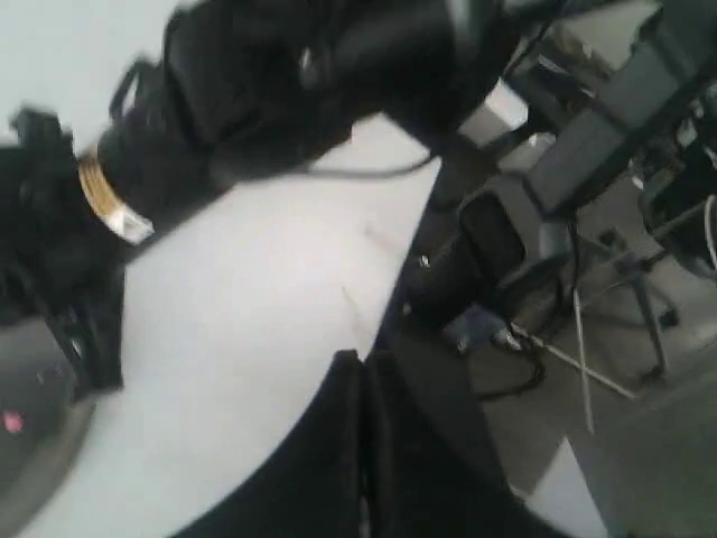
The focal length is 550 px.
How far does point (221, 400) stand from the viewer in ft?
1.43

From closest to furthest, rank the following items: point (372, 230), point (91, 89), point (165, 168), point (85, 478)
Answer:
point (165, 168), point (85, 478), point (91, 89), point (372, 230)

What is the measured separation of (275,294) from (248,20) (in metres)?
0.34

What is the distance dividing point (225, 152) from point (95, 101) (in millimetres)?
391

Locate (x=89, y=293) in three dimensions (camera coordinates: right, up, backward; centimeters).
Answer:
(-14.1, -2.6, -29.4)

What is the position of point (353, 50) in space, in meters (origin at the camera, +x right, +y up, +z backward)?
(-0.001, 0.072, -0.207)

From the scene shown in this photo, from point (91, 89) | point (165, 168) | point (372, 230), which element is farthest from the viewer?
point (372, 230)

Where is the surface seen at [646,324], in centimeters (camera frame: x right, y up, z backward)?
(117.9, -32.5, -225.7)

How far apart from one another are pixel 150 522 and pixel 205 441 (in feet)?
0.21

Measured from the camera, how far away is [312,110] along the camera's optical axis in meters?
0.22

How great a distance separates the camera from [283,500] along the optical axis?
6.6 centimetres

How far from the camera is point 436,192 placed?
74.4 centimetres

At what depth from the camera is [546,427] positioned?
1813 mm

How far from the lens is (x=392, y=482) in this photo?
0.07m

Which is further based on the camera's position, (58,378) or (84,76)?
(84,76)

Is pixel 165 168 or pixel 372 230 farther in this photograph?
pixel 372 230

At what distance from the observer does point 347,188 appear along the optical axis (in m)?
0.66

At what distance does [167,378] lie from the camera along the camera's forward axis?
1.399ft

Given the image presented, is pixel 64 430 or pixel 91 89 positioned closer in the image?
pixel 64 430

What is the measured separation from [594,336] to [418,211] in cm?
170.6

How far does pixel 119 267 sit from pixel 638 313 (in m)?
2.44

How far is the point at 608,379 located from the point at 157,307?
1.95 metres

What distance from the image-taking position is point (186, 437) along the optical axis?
16.07 inches
